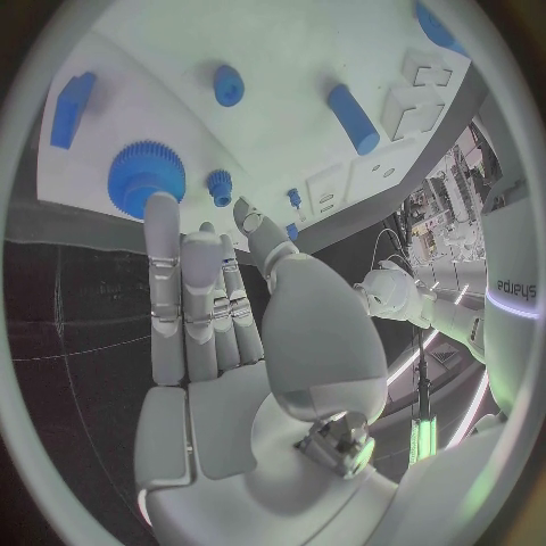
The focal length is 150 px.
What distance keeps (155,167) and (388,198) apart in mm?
470

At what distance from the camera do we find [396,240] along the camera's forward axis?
59.3cm

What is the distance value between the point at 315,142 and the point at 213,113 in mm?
86

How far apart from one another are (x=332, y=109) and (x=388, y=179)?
23.0 centimetres

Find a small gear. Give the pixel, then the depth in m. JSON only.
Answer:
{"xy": [218, 183], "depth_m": 0.114}

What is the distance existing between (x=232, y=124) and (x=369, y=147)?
0.261 ft

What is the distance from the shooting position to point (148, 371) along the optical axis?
0.464 meters

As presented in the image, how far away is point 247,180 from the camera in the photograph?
0.460ft

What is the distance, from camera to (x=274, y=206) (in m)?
0.205

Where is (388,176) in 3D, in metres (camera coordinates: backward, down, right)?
(-0.197, -0.132, 0.208)

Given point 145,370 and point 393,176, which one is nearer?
point 393,176

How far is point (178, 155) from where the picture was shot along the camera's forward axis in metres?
0.087

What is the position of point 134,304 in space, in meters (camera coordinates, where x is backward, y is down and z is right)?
(-0.501, 0.108, -0.559)

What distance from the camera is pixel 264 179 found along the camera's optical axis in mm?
145

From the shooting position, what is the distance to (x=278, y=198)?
0.621 feet

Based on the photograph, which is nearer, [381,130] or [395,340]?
[381,130]

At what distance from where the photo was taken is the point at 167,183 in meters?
0.087

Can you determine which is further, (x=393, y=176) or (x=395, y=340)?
(x=395, y=340)

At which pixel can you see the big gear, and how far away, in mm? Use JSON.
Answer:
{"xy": [146, 175], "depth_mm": 73}
